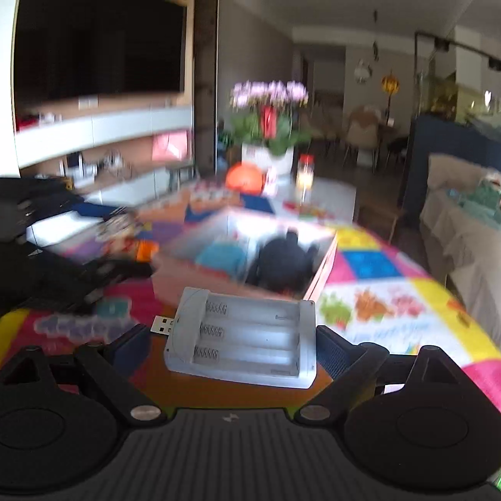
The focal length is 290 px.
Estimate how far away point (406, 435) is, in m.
0.043
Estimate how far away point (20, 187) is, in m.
0.174
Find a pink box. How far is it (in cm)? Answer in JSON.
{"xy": [188, 274], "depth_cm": 33.5}
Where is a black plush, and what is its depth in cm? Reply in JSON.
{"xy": [284, 266], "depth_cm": 36.9}
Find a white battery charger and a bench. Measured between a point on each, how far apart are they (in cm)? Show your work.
White battery charger: at (246, 339), depth ~ 11.7 cm
Bench: at (373, 266), depth ~ 45.7 cm
Gap across the image ~ 24.3 cm
Depth gap = 45.7 - 11.7 = 34.0 cm
Total distance = sqrt(gap across the image**2 + depth gap**2) = sqrt(24.3**2 + 34.0**2) = 41.8 cm
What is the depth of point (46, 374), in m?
0.062
